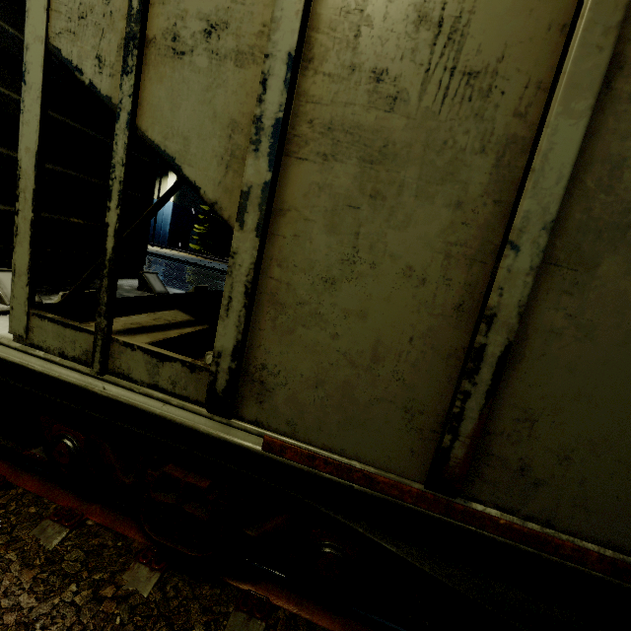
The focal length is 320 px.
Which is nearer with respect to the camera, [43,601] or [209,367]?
[209,367]

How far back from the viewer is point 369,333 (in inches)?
58.2

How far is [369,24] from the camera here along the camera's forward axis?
1.32 meters

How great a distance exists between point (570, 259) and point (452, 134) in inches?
27.3

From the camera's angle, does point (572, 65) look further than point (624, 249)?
No

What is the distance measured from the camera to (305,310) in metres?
1.54

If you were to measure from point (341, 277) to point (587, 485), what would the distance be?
1376 millimetres

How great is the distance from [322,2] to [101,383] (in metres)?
2.24

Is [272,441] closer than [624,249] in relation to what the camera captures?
No

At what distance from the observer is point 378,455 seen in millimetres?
1538

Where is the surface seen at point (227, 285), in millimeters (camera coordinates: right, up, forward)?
(-428, 146, 1529)

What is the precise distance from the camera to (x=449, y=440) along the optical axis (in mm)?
1372

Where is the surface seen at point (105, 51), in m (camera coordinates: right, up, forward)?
(-1.08, 1.35, 1.62)

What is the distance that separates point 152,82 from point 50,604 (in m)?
3.06

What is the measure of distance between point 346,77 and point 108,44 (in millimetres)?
1262

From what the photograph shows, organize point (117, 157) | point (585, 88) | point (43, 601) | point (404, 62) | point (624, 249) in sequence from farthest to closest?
point (43, 601), point (117, 157), point (404, 62), point (624, 249), point (585, 88)

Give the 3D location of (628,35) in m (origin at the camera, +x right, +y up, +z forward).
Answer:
(1.13, 1.01, 1.13)

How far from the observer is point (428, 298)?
4.59 feet

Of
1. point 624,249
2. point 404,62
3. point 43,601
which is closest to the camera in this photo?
point 624,249

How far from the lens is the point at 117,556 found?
229cm

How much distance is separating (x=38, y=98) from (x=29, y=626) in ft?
9.85

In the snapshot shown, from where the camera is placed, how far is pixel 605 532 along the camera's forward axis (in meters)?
1.35

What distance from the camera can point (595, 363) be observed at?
1.28 metres
